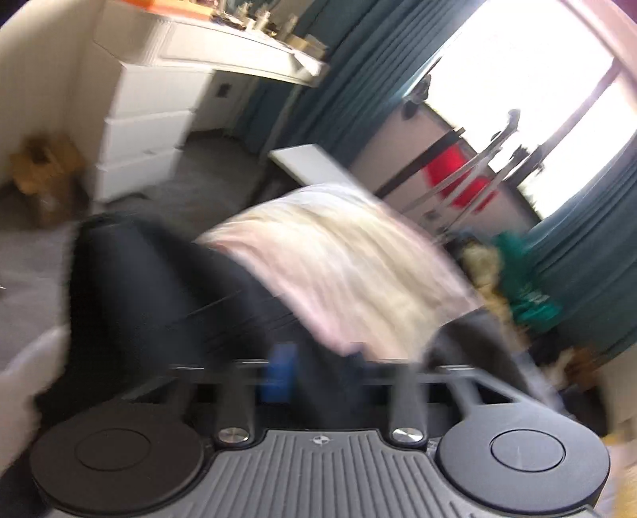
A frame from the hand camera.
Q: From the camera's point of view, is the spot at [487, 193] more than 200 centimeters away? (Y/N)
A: N
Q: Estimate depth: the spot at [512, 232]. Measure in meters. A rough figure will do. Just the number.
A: 1.55
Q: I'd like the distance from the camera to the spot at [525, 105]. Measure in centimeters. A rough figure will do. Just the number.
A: 129
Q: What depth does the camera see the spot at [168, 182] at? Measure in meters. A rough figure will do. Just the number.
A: 1.26
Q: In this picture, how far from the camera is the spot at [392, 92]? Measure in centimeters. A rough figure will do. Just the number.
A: 140
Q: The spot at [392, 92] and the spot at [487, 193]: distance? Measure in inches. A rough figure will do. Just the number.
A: 32
